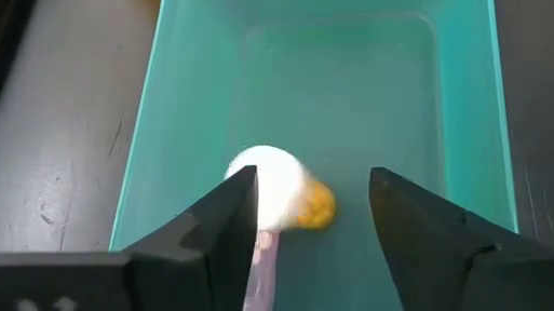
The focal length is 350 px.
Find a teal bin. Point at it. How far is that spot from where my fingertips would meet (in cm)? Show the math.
Where the fingertips would meet: pixel (316, 181), depth ≈ 11.0 cm
Teal bin: pixel (325, 55), depth ≈ 18.8 cm
Forward = object depth − fingertip depth = 18.8 − 11.0 = 7.8 cm
Right of the fingertips ≈ 1.2 cm
Down from the fingertips ≈ -5.4 cm
Straight-line distance = √(forward² + right² + down²) = √(7.8² + 1.2² + (-5.4)²) = 9.6 cm
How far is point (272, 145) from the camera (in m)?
0.181
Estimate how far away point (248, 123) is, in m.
0.188
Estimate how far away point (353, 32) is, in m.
0.187
